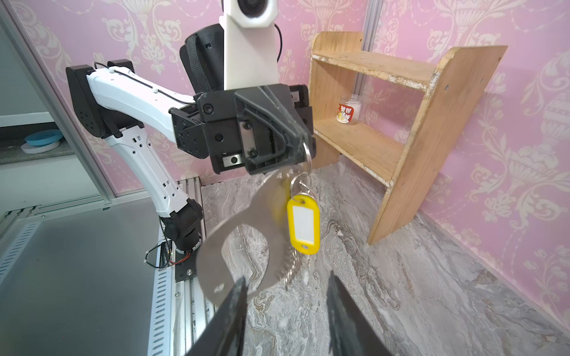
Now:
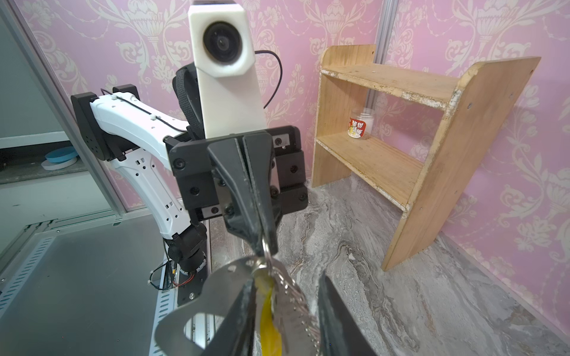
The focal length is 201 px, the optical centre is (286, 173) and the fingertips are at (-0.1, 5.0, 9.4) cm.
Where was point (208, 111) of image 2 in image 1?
[230, 65]
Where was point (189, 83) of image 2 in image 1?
[199, 49]
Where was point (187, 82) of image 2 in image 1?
[197, 48]
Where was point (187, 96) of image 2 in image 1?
[198, 61]
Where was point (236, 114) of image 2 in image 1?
[255, 68]
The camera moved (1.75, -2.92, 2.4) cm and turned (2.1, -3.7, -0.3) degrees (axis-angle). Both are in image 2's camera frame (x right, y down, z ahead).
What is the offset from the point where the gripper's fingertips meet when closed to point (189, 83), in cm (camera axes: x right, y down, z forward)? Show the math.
In image 1: (199, 49)
Lens distortion: small
Corrected for the turn = (199, 49) rotated by (-2.1, 3.7, 0.3) degrees = (216, 61)
Disparity in x = 216 - 189 = 27 px
Pixels from centre = 216 - 286 = -70 px
Depth = (focal length * move right - pixels from centre * move ahead) / disparity = (201 * 1.75 - (-70) * 2.4) / 27 = (351.75 - (-168)) / 27 = 519.75 / 27 = 19.2 cm
Right of the camera: about -9.4 cm
Down from the camera: about -8.1 cm
Offset = (right, down, depth) - fingertips = (-9.4, -8.1, 19.2) - (-0.1, 5.0, 9.4) = (-9.3, -13.1, 9.8) cm
Is that point where the fingertips would close? no
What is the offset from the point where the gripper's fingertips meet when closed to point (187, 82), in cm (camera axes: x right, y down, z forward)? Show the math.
In image 1: (197, 48)
Lens distortion: small
Corrected for the turn = (197, 48) rotated by (-2.1, 3.7, 0.3) degrees = (214, 61)
Disparity in x = 214 - 187 = 27 px
Pixels from centre = 214 - 286 = -72 px
Depth = (focal length * move right - pixels from centre * move ahead) / disparity = (201 * 1.75 - (-72) * 2.4) / 27 = (351.75 - (-172.8)) / 27 = 524.55 / 27 = 19.4 cm
Right of the camera: about -9.6 cm
Down from the camera: about -8.3 cm
Offset = (right, down, depth) - fingertips = (-9.6, -8.3, 19.4) - (-0.1, 5.0, 9.4) = (-9.5, -13.3, 10.0) cm
Is that point where the fingertips would close? no
